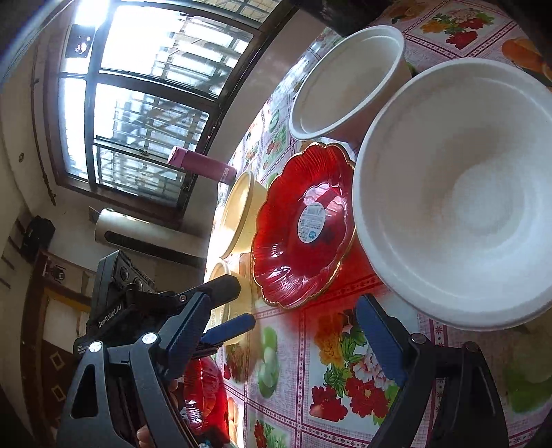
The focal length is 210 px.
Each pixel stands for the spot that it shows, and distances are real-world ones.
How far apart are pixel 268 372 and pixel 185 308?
158mm

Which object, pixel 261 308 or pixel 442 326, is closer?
pixel 442 326

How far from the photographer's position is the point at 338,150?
0.160 metres

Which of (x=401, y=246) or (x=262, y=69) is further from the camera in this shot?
(x=262, y=69)

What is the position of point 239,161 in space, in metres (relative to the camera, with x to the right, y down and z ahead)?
(-0.134, -0.243, 0.636)

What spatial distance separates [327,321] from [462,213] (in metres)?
0.125

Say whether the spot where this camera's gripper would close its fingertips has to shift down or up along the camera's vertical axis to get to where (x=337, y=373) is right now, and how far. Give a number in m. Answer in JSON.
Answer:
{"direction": "down", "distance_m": 0.062}

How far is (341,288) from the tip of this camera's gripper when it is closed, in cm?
5.3

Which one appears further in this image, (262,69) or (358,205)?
(262,69)

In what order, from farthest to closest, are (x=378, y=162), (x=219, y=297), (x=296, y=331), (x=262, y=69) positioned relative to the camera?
(x=262, y=69) → (x=296, y=331) → (x=219, y=297) → (x=378, y=162)

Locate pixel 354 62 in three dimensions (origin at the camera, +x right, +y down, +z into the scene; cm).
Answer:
(7.8, -18.8, 16.0)

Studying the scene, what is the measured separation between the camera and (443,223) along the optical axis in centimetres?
9.6

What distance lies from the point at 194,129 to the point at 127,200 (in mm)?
1132

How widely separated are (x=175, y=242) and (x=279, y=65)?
5.642ft

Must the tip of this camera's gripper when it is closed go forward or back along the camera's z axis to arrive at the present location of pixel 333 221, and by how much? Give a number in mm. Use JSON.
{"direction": "forward", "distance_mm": 54}

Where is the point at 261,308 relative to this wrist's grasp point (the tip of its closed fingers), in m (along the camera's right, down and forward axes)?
(-0.027, 0.054, 0.129)

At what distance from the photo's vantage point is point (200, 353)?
19.0 cm

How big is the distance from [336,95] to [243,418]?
423mm

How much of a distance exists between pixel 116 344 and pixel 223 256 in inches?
7.98

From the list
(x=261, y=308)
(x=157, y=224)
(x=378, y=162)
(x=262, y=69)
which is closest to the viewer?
(x=378, y=162)

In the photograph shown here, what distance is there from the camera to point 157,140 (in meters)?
1.363

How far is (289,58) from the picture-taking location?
0.836 meters

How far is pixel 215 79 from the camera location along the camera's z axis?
1.037 metres

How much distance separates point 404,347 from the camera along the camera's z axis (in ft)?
0.210

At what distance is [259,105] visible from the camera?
3.601 feet

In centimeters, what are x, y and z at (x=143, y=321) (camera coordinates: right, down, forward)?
(-8.9, 5.4, 10.8)

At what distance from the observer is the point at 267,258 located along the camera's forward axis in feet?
0.781
